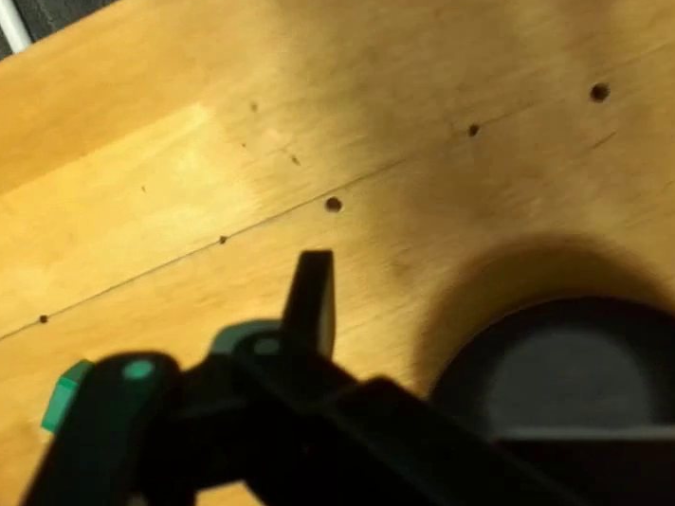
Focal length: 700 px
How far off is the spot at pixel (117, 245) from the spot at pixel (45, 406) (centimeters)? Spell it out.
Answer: eleven centimetres
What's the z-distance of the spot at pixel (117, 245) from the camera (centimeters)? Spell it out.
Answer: forty-one centimetres
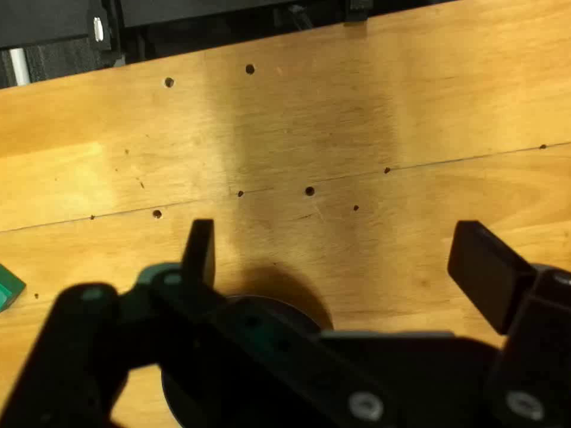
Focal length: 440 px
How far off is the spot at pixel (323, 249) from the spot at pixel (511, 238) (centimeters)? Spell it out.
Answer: eighteen centimetres
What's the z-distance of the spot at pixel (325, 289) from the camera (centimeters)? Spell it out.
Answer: forty-four centimetres
